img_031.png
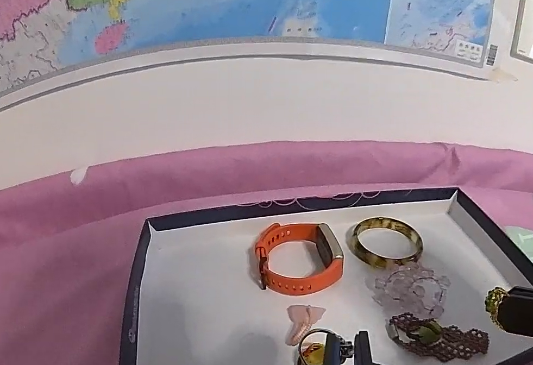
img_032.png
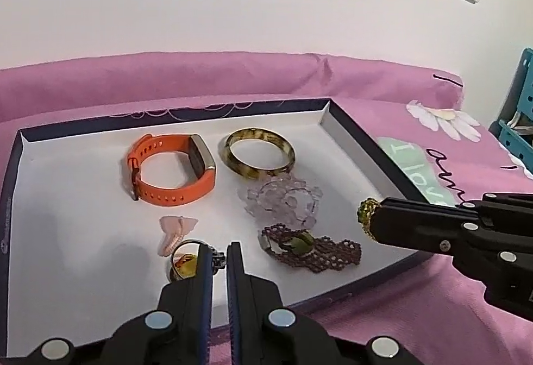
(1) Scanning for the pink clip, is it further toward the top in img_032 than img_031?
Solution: yes
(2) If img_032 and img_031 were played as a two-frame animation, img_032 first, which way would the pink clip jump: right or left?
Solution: right
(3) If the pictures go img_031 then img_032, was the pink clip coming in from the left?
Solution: no
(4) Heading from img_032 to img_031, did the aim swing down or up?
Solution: up
